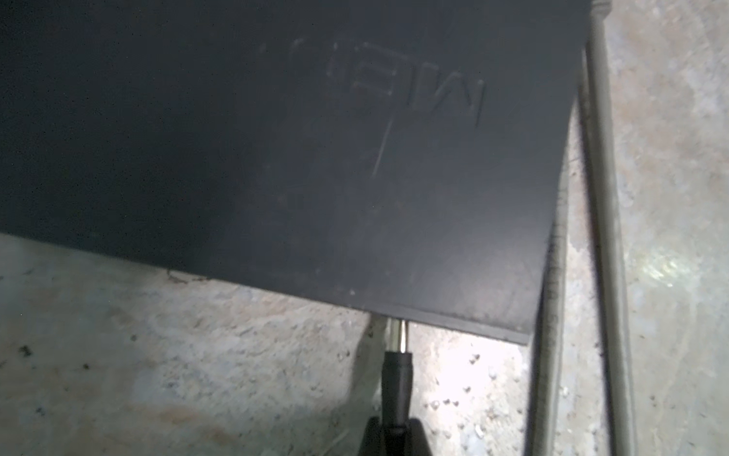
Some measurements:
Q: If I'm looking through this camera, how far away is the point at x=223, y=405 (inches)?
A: 3.7 in
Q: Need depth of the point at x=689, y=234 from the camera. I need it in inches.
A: 4.4 in
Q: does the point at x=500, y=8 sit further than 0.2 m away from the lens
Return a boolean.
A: False
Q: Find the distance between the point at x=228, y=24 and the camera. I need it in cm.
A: 8.4 cm
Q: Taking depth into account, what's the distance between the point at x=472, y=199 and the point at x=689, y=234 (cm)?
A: 9.5 cm
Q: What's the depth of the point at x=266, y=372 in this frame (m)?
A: 0.097 m
